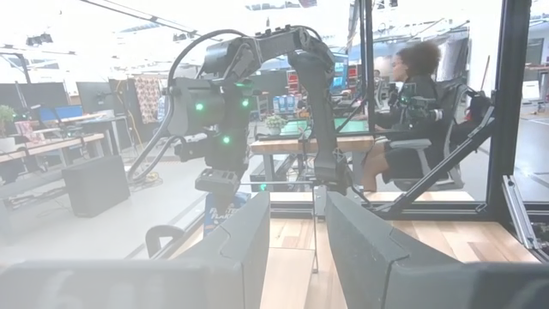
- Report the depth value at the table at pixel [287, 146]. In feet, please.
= 5.9
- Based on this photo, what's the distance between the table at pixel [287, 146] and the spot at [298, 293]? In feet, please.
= 4.6
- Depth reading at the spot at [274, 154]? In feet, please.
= 6.3
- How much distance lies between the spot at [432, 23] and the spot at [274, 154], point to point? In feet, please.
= 12.9
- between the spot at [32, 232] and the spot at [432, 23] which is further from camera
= spot at [432, 23]
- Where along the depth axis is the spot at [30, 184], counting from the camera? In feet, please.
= 9.2
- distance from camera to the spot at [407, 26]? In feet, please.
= 14.3
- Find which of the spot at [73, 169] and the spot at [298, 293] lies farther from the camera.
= spot at [73, 169]
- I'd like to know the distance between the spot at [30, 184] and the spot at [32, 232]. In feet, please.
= 1.6
